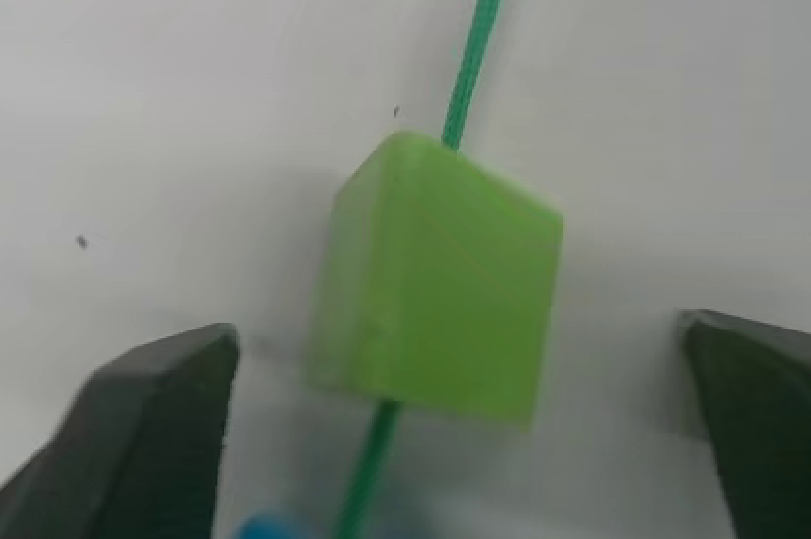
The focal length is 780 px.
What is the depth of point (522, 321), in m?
0.09
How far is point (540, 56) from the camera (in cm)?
10.5
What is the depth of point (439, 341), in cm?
8.3
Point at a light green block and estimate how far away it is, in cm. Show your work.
Pixel: (443, 254)
Edge pixels: (417, 403), (458, 157)
Size in the image = √((458 - 417)² + (403 - 157)²) = 249 px
Physical size ≈ 2.8 cm
Depth = focal length × physical size / size in the image = 780 × 2.8 / 249 = 8.8 cm
